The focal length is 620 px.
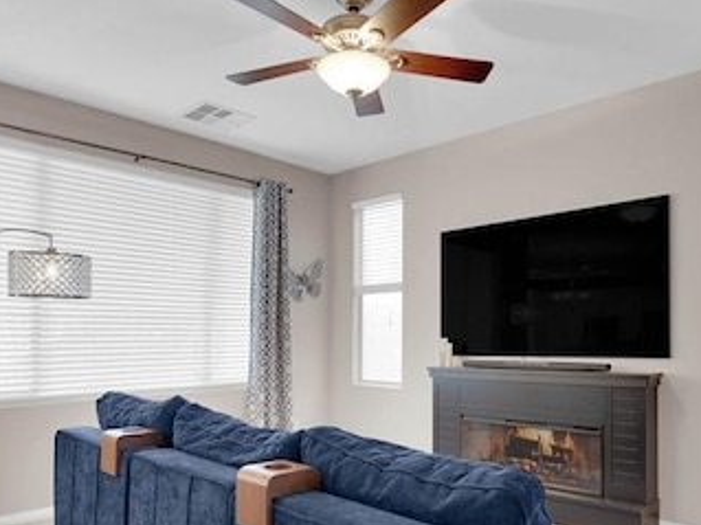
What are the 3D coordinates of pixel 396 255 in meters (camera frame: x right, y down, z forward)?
(0.43, -0.03, 5.48)

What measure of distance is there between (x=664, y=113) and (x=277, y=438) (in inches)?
125

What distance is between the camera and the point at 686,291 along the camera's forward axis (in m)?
3.60

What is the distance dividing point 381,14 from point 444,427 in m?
3.00

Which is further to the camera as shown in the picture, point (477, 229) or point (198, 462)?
point (477, 229)

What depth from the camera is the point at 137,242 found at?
188 inches

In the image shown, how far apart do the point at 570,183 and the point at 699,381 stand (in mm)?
1572

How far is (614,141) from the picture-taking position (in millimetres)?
4048

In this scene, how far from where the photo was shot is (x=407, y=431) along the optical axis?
509 cm

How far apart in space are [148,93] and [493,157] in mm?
2438

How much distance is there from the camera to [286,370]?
17.2 ft

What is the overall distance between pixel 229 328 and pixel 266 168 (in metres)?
1.43

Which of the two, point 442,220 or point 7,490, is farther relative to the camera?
point 442,220

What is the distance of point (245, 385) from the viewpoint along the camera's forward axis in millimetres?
5244

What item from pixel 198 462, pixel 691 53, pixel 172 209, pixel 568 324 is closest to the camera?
pixel 198 462

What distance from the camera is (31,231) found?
4009mm

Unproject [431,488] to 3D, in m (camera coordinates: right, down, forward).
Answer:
(0.21, 0.58, 1.51)

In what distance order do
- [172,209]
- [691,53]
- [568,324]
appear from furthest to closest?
[172,209] → [568,324] → [691,53]

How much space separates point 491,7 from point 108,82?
2.40m

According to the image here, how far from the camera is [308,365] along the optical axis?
569 centimetres

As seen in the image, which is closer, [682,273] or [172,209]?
[682,273]

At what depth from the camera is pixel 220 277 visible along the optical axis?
17.2 feet

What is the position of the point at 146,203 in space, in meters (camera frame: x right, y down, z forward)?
(-1.50, -0.41, 4.84)
